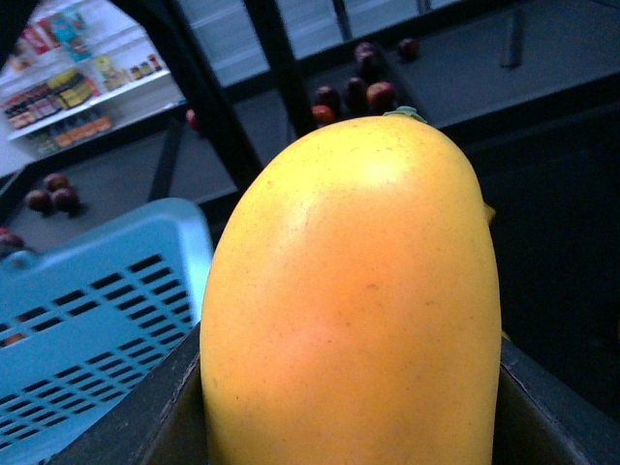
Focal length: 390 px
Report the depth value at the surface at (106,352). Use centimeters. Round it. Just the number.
33

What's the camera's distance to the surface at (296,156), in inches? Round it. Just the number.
3

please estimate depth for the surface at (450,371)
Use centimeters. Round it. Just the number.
6

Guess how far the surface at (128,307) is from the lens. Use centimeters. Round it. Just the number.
32

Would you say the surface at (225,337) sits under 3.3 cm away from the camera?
No.

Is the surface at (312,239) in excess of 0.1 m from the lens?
No.

